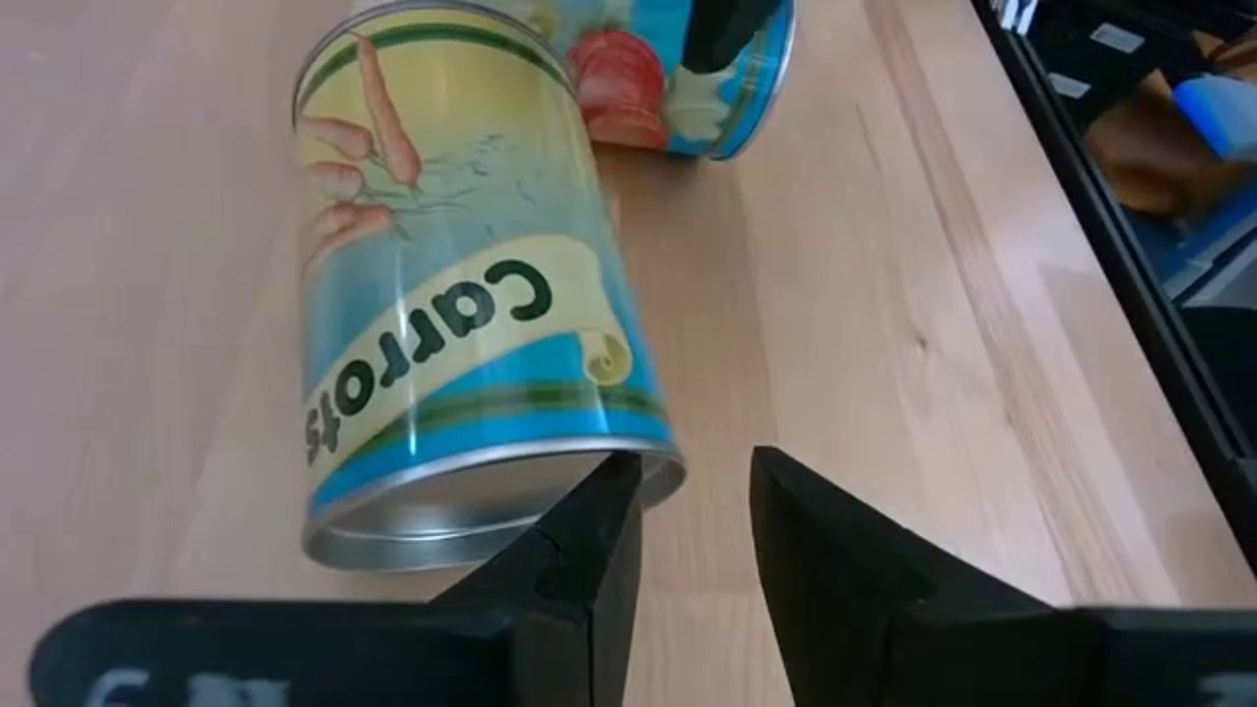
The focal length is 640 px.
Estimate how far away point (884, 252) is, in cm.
24.3
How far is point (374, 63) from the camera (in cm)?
12.2
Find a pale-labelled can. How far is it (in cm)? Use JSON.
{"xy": [478, 380], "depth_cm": 9.7}
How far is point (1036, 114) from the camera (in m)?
0.344
